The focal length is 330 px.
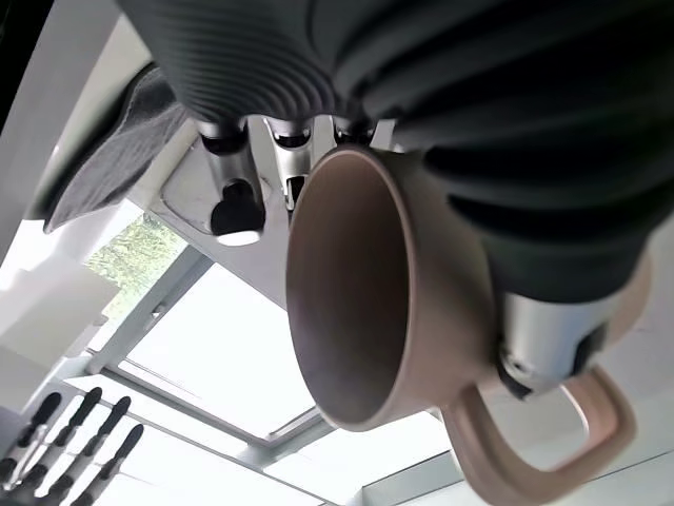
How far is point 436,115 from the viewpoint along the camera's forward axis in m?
0.060

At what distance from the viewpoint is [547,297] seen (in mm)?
68

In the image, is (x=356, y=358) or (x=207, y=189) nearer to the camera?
(x=356, y=358)

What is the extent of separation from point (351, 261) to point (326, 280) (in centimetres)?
1.3

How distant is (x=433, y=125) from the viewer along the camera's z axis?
62 millimetres

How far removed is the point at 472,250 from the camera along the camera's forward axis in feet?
0.287

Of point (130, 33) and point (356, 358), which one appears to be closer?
point (356, 358)

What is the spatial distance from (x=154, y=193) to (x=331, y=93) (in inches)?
38.14

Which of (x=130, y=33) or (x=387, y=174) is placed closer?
(x=387, y=174)

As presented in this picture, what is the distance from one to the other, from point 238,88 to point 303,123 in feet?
0.157

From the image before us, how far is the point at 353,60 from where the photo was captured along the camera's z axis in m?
0.063

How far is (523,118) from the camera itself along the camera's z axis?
0.051 m

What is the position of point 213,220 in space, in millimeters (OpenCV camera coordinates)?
(-52, -20, 130)

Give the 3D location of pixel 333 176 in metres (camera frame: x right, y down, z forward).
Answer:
(-0.004, -0.034, 0.116)

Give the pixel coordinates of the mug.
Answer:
[391,285]

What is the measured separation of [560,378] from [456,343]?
0.026 m

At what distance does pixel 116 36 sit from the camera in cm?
24.9

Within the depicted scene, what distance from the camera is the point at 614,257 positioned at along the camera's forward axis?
59 mm
